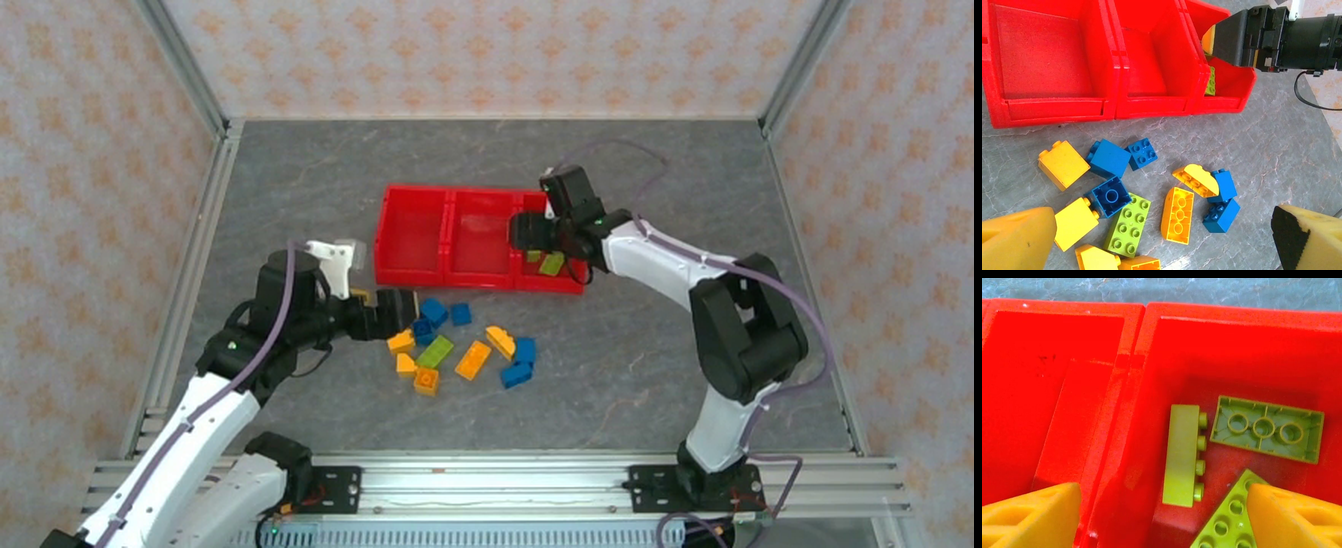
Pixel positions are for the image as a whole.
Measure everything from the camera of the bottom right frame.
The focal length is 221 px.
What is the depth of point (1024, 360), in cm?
17.3
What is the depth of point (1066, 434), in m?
0.204
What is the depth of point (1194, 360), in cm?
14.4
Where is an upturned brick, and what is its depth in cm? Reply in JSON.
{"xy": [1268, 429], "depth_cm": 13.9}
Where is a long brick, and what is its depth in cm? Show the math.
Position in the image: (1182, 454)
Edge pixels: (1182, 505), (1189, 405)
Span in pixels = sqrt((1189 - 1182)^2 + (505 - 405)^2) = 100 px
Real span: about 6.2 cm
Depth = focal length * real span / span in pixels = 221 * 6.2 / 100 = 13.7 cm
